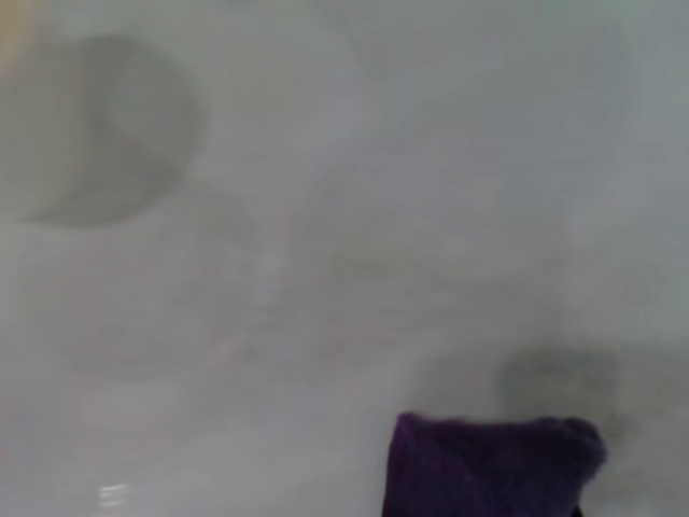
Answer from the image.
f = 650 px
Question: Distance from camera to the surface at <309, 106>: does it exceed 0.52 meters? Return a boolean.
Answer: false

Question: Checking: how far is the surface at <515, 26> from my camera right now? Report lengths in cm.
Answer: 27.6 centimeters or so.

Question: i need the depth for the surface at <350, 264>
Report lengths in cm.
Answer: I'd say 26.6 centimeters.

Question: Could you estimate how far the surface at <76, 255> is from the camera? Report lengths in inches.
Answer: Its depth is about 10.5 inches.

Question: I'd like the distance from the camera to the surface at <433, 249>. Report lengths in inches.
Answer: The camera is 10.5 inches from the surface at <433, 249>.

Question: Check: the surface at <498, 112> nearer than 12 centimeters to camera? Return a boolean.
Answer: false

